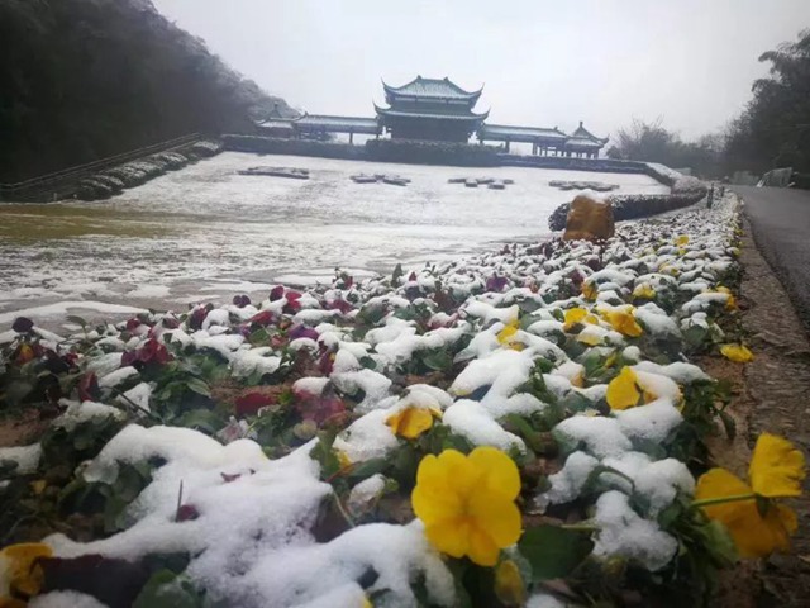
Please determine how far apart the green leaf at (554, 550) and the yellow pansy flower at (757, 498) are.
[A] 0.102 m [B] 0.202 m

A

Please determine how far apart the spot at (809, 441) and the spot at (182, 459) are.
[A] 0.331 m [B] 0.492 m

A

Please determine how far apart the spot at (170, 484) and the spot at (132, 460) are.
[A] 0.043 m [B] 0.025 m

B

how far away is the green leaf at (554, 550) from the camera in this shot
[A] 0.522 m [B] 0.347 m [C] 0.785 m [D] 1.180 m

B

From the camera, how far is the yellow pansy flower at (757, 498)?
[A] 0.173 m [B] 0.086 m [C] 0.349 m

C

